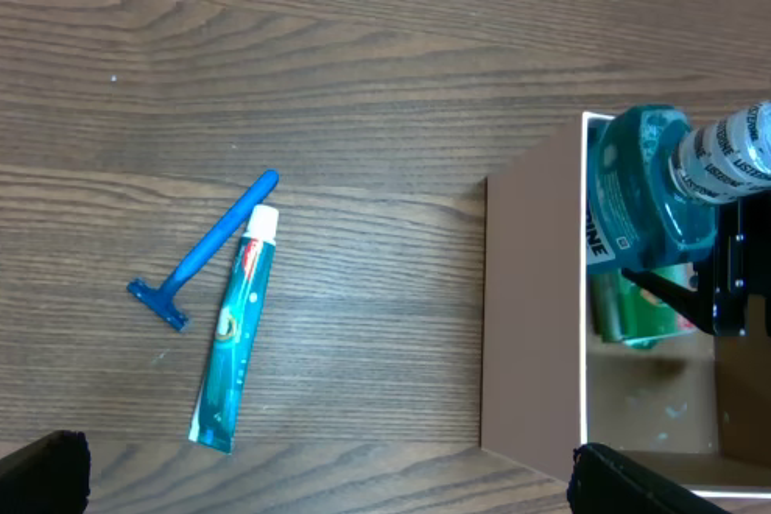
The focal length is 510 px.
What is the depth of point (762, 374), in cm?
33.2
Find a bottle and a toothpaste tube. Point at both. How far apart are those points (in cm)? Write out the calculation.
Bottle: pixel (670, 170), depth ≈ 21.3 cm
Toothpaste tube: pixel (217, 411), depth ≈ 28.5 cm
Offset in the image plane ≈ 24.0 cm
Depth offset = 28.5 - 21.3 = 7.2 cm
Distance = sqrt(offset in the image plane^2 + depth offset^2) = sqrt(24.0^2 + 7.2^2) = 25.1 cm
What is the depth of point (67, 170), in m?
0.30
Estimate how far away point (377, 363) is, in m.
0.32
